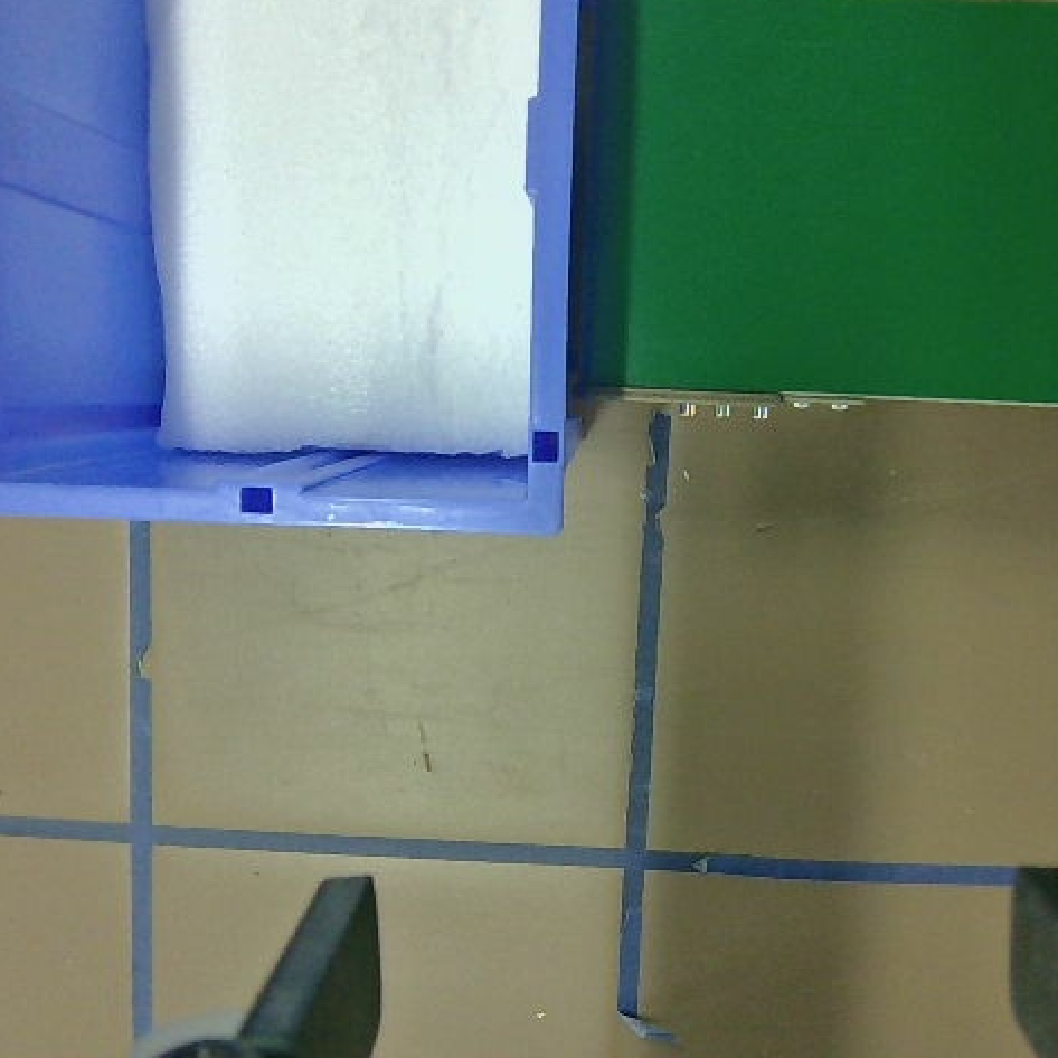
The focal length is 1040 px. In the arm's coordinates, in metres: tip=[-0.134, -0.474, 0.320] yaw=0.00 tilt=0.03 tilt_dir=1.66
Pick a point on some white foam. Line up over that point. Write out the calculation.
White foam: at (343, 218)
Going straight down, the gripper lands at: (639, 589)
Gap right in the picture ≈ -0.120 m
Gap up in the picture ≈ 0.165 m
Picture right, in the arm's axes = (cos(yaw), sin(yaw)) = (cos(0.00), sin(0.00)) = (1.000, 0.000)
Picture up, in the arm's axes = (-sin(yaw), cos(yaw)) = (0.000, 1.000)
Move = gap right · picture right + gap up · picture up = -0.120 · (1.000, 0.000) + 0.165 · (0.000, 1.000) = (-0.120, 0.165) m
Target = tip + move = (-0.134, -0.474) + (-0.120, 0.165) = (-0.254, -0.309) m
Distance to move = √((-0.120)² + 0.165²) = 0.204 m
Lined up already (within 0.02 m)? 0.204 ≥ 0.02, so no
